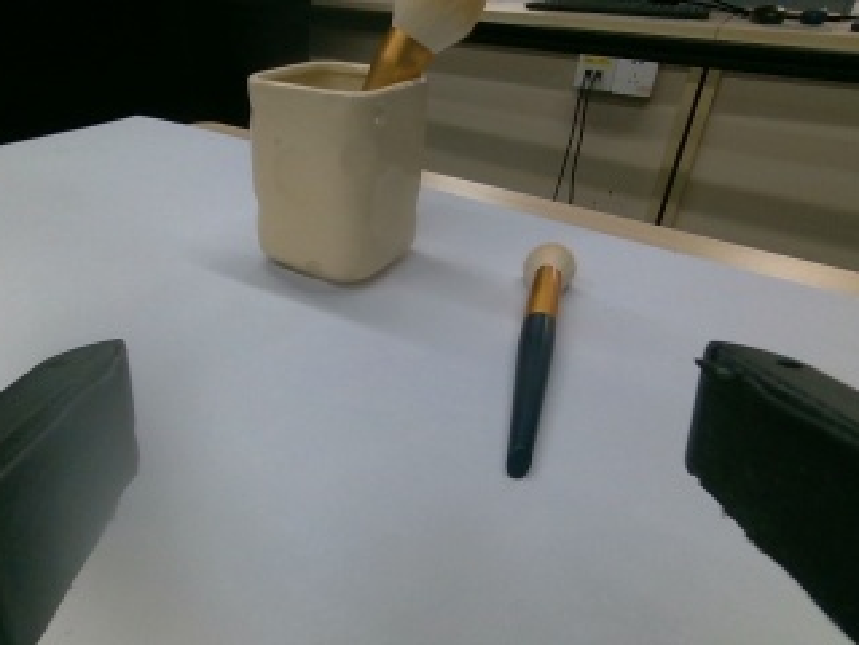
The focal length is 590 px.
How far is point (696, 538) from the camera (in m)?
0.196
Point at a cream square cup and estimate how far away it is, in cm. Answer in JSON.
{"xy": [336, 133], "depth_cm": 28.8}
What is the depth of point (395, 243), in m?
0.350
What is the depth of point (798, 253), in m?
1.292
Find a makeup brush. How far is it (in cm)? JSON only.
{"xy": [551, 264], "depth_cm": 32.5}
